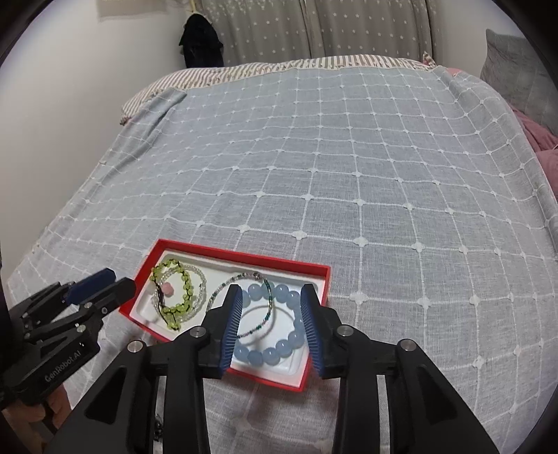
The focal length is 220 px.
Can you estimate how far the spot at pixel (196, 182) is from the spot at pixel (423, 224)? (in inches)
Straight line: 15.3 inches.
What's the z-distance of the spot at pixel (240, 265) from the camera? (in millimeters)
Estimated at 189 millimeters.
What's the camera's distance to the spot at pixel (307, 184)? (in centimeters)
It's roughly 32.3 centimeters from the lens.
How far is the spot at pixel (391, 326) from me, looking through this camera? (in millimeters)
Roughly 165 millimeters.
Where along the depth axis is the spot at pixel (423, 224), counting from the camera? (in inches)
The depth is 9.2 inches.
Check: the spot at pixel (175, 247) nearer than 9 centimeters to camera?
No
